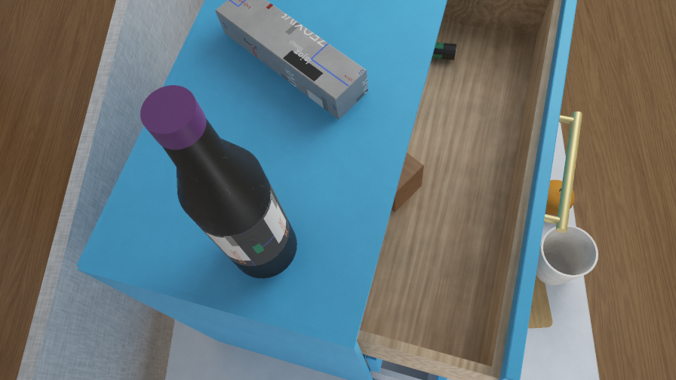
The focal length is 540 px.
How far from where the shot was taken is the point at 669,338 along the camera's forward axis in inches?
59.32

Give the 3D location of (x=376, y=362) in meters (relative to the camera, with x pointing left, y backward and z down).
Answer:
(-0.043, -0.602, 0.192)

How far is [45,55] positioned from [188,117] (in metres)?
2.22

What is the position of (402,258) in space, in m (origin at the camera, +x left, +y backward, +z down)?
(-0.074, -0.621, 0.078)

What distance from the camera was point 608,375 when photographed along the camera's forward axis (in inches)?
58.40

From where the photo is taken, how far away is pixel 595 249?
31.60 inches

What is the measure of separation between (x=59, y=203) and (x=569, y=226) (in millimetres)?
1683

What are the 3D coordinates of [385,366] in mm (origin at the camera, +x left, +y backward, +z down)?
(-74, -848, 277)

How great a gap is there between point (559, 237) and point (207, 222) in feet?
2.17

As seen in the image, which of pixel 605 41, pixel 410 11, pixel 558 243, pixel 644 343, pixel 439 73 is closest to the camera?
pixel 410 11

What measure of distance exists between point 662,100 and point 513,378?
5.666 ft

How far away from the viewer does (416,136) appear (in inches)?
26.91

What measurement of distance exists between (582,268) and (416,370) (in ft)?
0.99

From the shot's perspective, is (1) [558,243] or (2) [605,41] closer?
(1) [558,243]

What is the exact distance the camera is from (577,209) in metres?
1.68

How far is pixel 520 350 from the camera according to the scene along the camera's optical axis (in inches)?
17.49

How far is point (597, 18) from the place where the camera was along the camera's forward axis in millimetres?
1969

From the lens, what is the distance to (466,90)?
0.70 meters

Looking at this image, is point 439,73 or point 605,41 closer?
point 439,73

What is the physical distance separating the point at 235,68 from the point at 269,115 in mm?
73

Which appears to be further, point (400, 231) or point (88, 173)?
point (88, 173)

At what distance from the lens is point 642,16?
76.89 inches

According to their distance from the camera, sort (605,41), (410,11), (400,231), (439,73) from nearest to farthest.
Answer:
(410,11)
(400,231)
(439,73)
(605,41)
